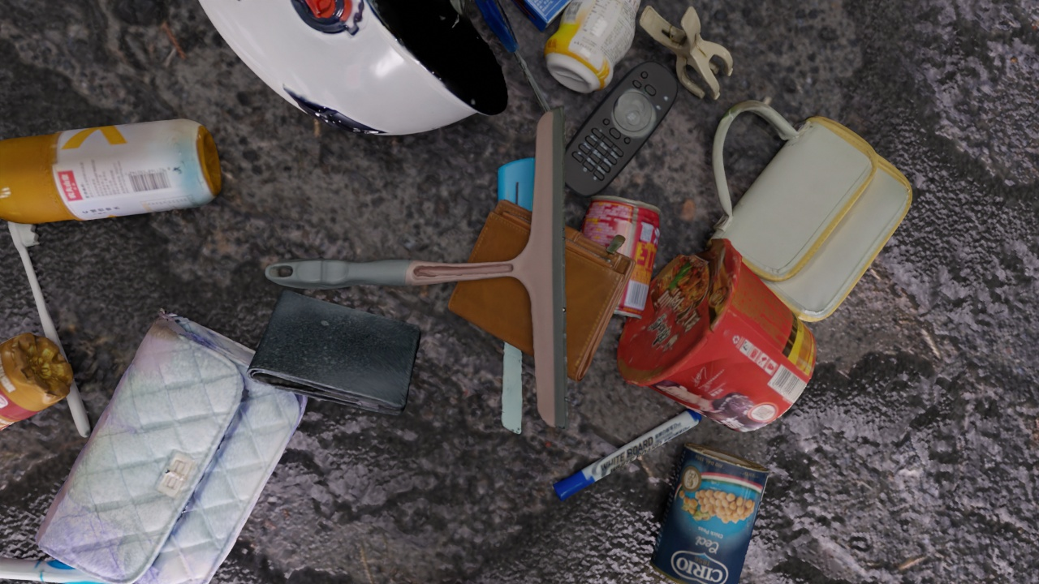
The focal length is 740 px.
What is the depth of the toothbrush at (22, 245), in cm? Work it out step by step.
Edges: (20, 223), (82, 436)
Physical span across the line of sight: about 17.5 cm
Span in the image = sqrt((82 - 20)^2 + (436 - 223)^2) = 222 px
Distance from the camera = focal length * physical span / span in the image = 740 * 17.5 / 222 = 58.3 cm
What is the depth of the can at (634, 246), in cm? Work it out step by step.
Edges: (620, 197), (620, 315)
Physical span across the line of sight: about 9.9 cm
Span in the image = 315 - 197 = 118 px
Distance from the camera = focal length * physical span / span in the image = 740 * 9.9 / 118 = 62.1 cm
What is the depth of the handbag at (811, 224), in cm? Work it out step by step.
Edges: (716, 128), (871, 263)
Physical span across the line of sight: about 18.0 cm
Span in the image = sqrt((871 - 716)^2 + (263 - 128)^2) = 206 px
Distance from the camera = focal length * physical span / span in the image = 740 * 18.0 / 206 = 64.7 cm
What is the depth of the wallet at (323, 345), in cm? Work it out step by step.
Edges: (262, 336), (411, 378)
Physical span across the line of sight: about 12.2 cm
Span in the image = sqrt((411 - 262)^2 + (378 - 336)^2) = 155 px
Distance from the camera = focal length * physical span / span in the image = 740 * 12.2 / 155 = 58.2 cm
